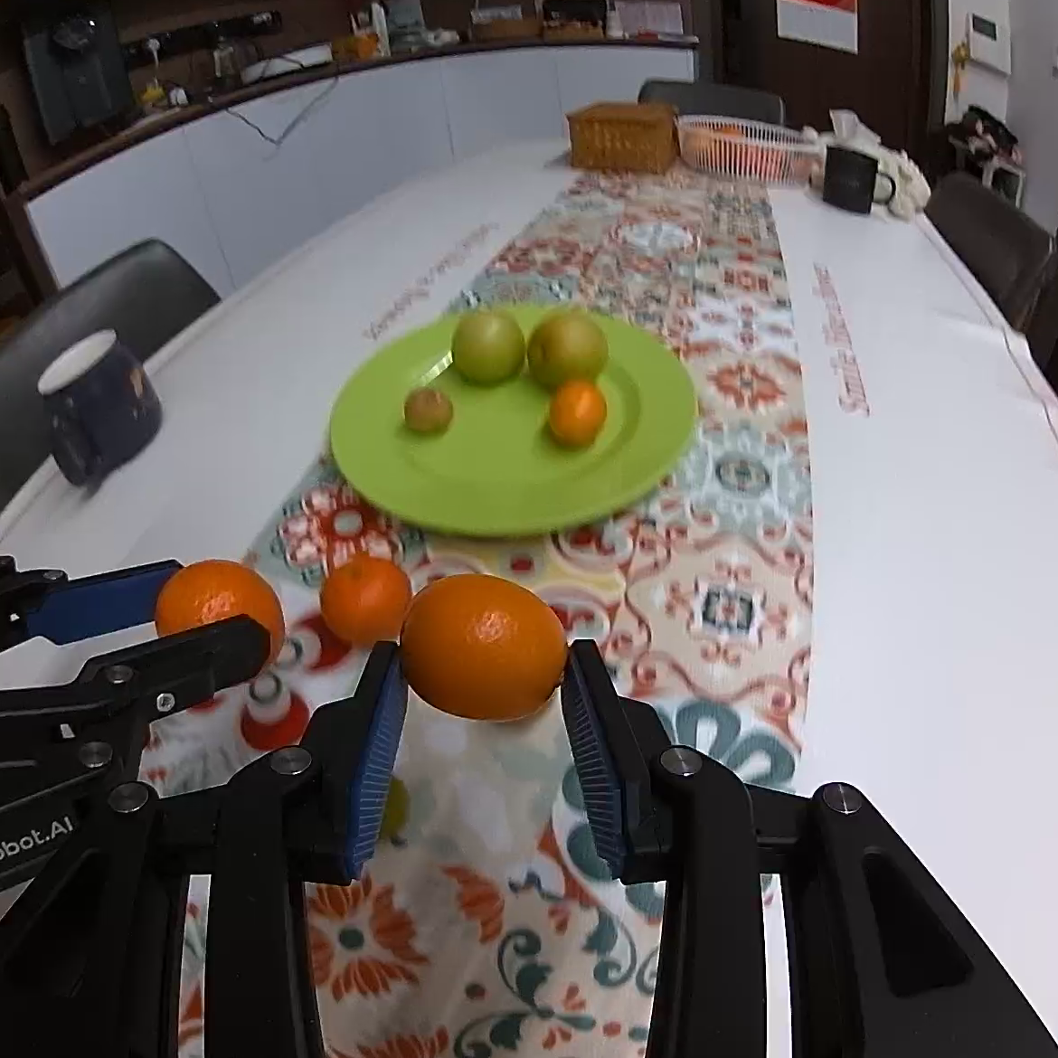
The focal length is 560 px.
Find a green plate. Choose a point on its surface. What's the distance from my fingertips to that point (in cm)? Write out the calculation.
Where the fingertips would meet: at (488, 659), depth ≈ 12.9 cm
Green plate: at (493, 477), depth ≈ 29.8 cm
Ahead = object depth - fingertip depth = 29.8 - 12.9 = 16.9 cm
Right of the fingertips ≈ 0.4 cm
Down from the fingertips ≈ -5.2 cm
Distance = √(ahead² + right² + down²) = √(16.9² + 0.4² + (-5.2)²) = 17.7 cm
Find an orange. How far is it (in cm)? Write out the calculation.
Position in the image: (483, 648)
Opposite edges: (404, 625), (561, 671)
Apparent span = √((561 - 404)² + (671 - 625)²) = 164 px
Real span ≈ 3.2 cm
Depth = focal length × real span / apparent span = 560 × 3.2 / 164 = 10.9 cm
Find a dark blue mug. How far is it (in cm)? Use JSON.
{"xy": [101, 403], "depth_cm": 32.9}
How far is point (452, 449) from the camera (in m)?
0.32
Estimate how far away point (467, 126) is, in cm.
167.1
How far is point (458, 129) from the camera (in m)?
1.69
